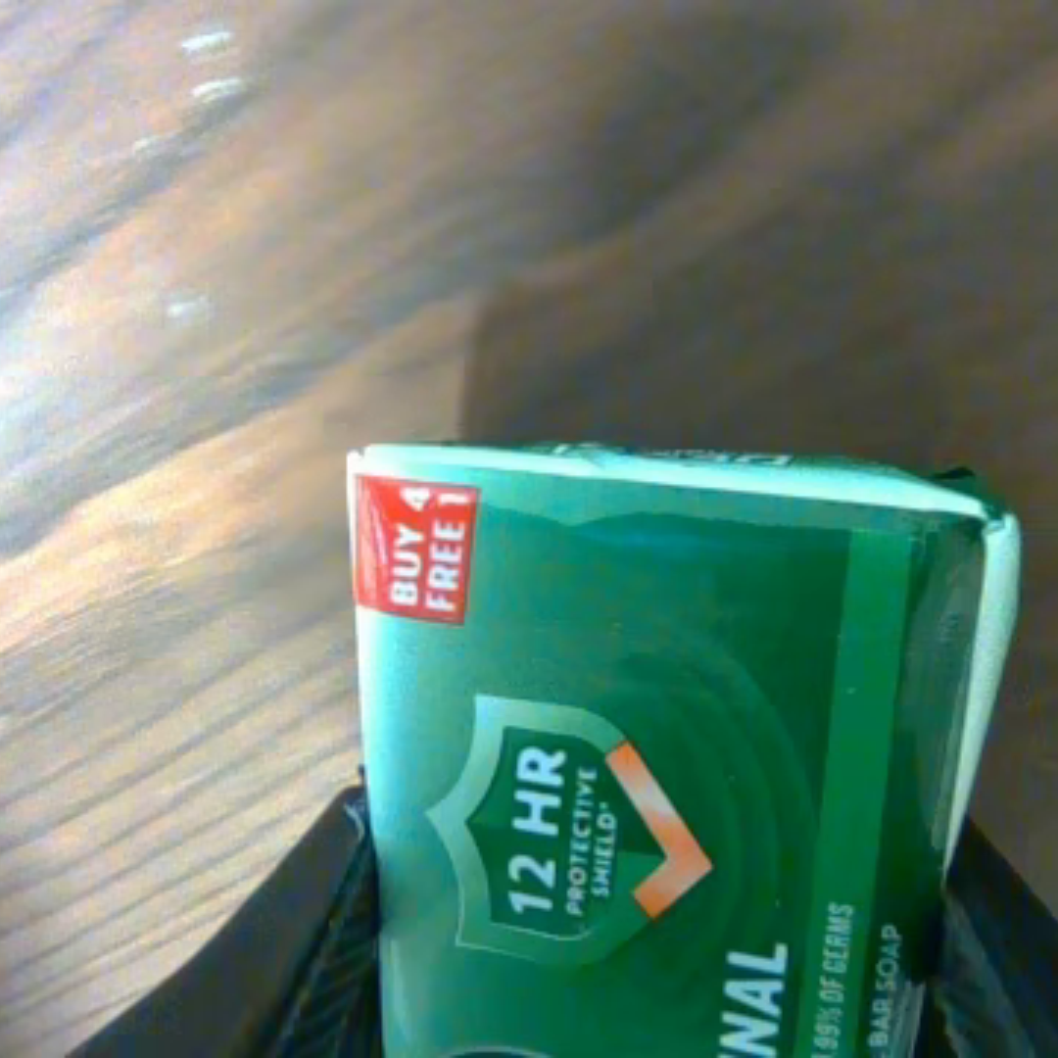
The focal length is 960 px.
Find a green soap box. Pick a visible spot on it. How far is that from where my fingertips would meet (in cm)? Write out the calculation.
Where the fingertips would meet: pixel (641, 875), depth ~ 9.5 cm
Green soap box: pixel (689, 633), depth ~ 6.6 cm
Ahead = object depth - fingertip depth = 6.6 - 9.5 = -2.9 cm
Right of the fingertips ~ 0.3 cm
Down from the fingertips ~ -2.7 cm
Total distance = sqrt(ahead**2 + right**2 + down**2) = sqrt((-2.9)**2 + 0.3**2 + (-2.7)**2) = 4.0 cm
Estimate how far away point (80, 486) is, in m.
0.125
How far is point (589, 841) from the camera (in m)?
0.069
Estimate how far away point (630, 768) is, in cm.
6.8
